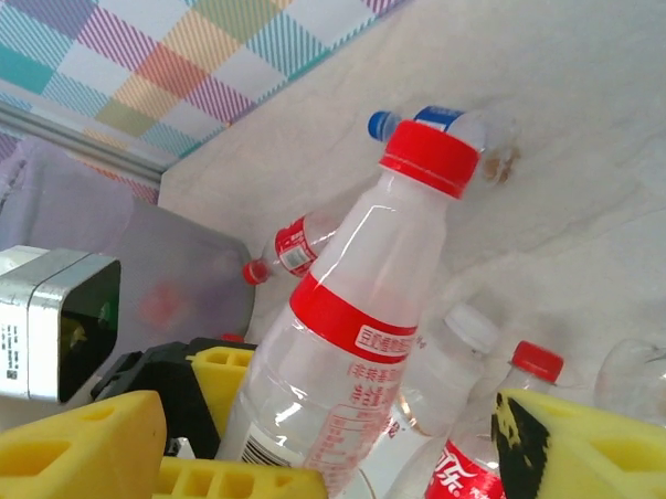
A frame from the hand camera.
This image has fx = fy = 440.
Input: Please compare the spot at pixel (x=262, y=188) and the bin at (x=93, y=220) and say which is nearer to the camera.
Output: bin at (x=93, y=220)
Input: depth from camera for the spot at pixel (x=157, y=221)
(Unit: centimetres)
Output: 49.0
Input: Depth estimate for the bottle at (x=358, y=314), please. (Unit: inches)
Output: 5.4
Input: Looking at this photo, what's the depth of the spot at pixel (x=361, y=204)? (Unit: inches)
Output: 5.8
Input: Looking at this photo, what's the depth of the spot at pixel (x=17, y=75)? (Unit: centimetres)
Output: 68.2
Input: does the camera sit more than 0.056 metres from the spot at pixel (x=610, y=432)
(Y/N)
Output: Y
